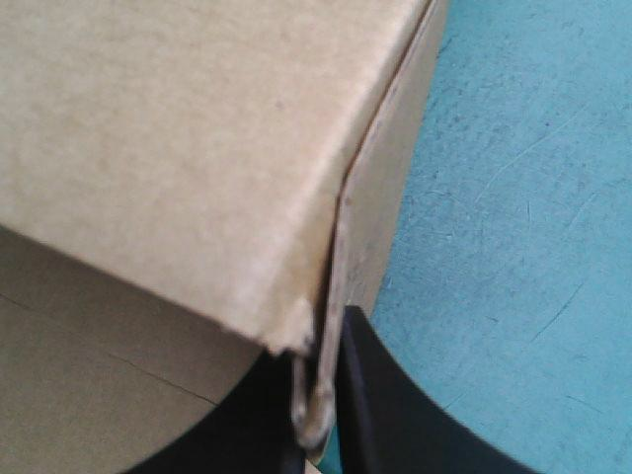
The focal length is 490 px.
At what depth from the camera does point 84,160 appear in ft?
0.33

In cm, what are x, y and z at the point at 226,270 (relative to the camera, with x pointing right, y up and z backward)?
(-1.6, -1.0, -9.1)

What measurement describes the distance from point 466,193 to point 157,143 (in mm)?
216

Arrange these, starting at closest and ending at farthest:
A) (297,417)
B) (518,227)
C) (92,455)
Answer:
1. (297,417)
2. (92,455)
3. (518,227)

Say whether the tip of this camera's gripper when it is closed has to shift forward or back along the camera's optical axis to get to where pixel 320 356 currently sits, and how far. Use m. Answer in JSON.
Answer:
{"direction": "back", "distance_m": 0.027}

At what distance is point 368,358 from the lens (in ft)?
0.30

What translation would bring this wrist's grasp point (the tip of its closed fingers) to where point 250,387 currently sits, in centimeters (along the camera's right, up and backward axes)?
(-1.2, 0.3, 4.0)

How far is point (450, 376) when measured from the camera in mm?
250

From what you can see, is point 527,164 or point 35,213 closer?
point 35,213

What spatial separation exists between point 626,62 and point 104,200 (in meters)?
0.32

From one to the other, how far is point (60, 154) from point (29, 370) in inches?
7.05

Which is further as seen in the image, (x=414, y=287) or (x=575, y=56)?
(x=575, y=56)

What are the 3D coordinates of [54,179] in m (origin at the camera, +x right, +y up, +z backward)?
(-0.052, 0.007, -0.097)

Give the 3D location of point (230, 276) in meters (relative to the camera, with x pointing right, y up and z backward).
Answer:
(-0.016, -0.011, -0.090)

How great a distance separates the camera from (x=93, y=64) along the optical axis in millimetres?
110

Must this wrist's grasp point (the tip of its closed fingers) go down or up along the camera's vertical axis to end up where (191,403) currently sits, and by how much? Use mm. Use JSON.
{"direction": "down", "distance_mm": 59}

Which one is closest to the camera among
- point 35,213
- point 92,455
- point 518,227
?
point 35,213

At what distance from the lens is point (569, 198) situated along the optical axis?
27.6 centimetres

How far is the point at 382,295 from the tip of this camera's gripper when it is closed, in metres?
0.15

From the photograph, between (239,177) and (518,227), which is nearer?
(239,177)

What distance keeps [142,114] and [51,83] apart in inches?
0.85

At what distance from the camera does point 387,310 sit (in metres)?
0.26

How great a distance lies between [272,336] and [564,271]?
0.739 feet

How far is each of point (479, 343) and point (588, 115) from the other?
152 mm

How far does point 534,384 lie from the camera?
24.6 centimetres

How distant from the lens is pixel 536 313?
257mm

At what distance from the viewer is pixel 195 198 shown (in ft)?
0.32
